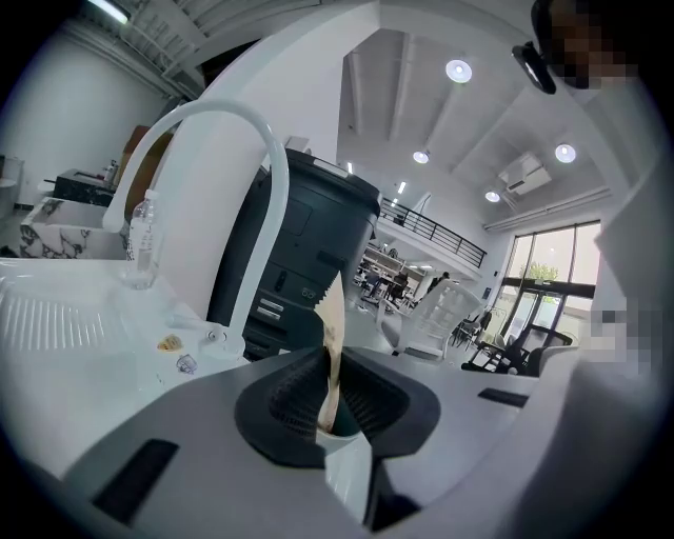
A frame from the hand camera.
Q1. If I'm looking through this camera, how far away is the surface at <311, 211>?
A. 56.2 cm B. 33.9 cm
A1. A

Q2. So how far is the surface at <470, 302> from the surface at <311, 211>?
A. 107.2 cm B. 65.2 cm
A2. A

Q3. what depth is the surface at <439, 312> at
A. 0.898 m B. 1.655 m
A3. A

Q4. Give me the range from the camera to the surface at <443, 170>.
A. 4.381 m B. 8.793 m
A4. A

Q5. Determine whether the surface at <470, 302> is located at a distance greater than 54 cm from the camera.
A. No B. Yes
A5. B

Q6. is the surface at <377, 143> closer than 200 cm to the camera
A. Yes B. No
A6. B

